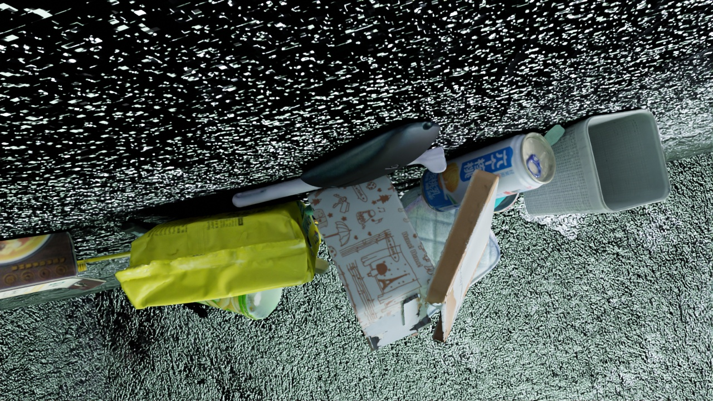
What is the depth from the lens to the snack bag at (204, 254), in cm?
52.9
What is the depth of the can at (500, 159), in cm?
51.8
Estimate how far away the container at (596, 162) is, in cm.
52.6
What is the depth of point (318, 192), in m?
0.55
